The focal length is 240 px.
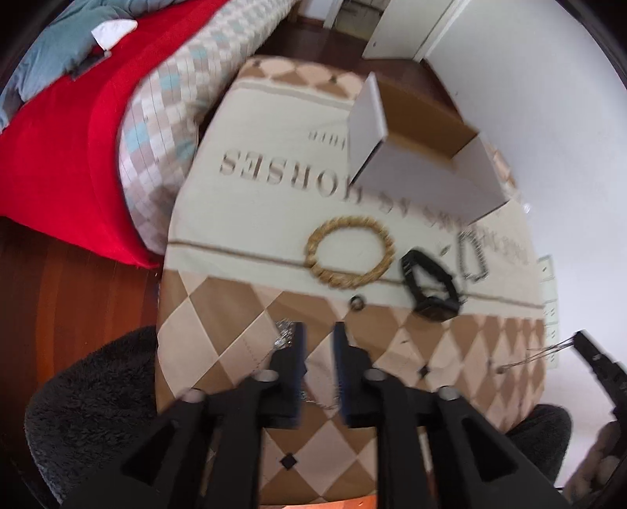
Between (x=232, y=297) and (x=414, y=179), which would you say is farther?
(x=414, y=179)

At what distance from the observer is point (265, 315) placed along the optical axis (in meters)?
0.176

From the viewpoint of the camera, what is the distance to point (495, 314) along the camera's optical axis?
245 millimetres

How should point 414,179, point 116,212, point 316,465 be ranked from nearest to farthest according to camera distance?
point 316,465
point 414,179
point 116,212

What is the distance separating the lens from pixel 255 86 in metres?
0.243

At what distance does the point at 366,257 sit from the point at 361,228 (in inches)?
1.12

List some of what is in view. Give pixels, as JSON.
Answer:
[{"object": "thin pendant necklace", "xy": [549, 352]}, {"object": "red blanket", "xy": [71, 156]}, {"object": "crystal bracelet", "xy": [285, 333]}, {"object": "small ring", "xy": [357, 302]}]

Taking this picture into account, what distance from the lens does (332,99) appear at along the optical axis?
269 millimetres

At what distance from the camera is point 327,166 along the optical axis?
0.230m

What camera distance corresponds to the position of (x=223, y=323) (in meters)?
0.166

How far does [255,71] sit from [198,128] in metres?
0.116

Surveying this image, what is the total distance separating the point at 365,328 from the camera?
194 millimetres

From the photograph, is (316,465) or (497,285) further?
(497,285)

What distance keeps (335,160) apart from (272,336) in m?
0.183

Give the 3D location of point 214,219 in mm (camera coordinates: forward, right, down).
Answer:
(185, -84, -38)

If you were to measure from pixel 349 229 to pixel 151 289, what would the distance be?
23.27 inches

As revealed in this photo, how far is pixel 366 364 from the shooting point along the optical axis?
0.087 meters

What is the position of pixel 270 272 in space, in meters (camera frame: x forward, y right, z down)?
(0.186, -0.035, 0.006)
